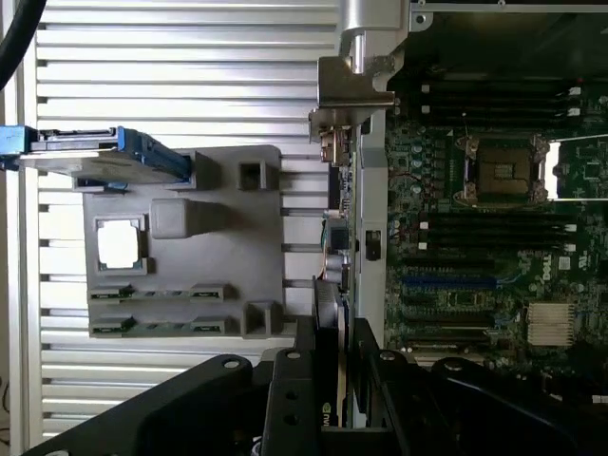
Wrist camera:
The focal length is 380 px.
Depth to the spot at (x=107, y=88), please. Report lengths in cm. Somewhere near 41.2 centimeters.
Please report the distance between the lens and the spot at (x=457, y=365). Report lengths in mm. 108 millimeters or so.
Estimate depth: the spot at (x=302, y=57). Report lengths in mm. 403 millimeters, roughly.
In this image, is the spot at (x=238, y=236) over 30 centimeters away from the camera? yes
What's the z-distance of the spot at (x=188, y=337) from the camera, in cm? Roughly 42.4 centimeters from the viewpoint.
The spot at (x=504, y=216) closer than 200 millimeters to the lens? no
